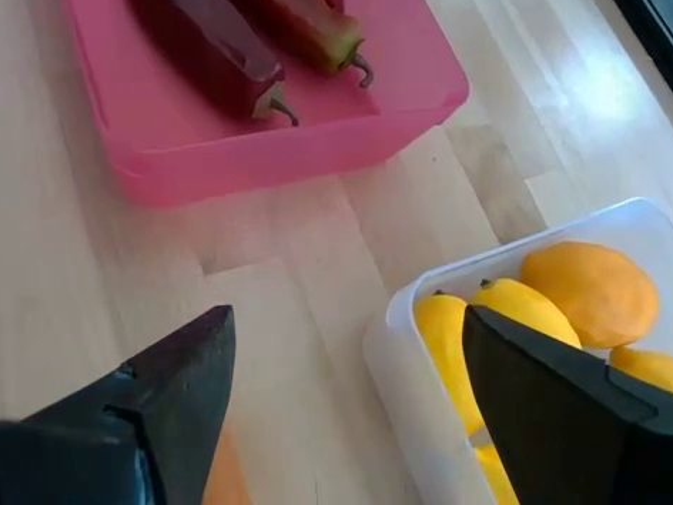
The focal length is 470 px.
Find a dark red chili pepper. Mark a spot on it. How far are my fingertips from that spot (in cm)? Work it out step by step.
Where the fingertips would meet: pixel (359, 329), depth ≈ 10.9 cm
Dark red chili pepper: pixel (197, 29), depth ≈ 24.9 cm
Ahead = object depth − fingertip depth = 24.9 − 10.9 = 14.0 cm
Right of the fingertips ≈ -7.3 cm
Down from the fingertips ≈ -13.7 cm
Total distance = √(ahead² + right² + down²) = √(14.0² + (-7.3)² + (-13.7)²) = 20.9 cm
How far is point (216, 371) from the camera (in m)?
0.072
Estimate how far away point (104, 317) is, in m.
0.216
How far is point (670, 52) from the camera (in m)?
0.443
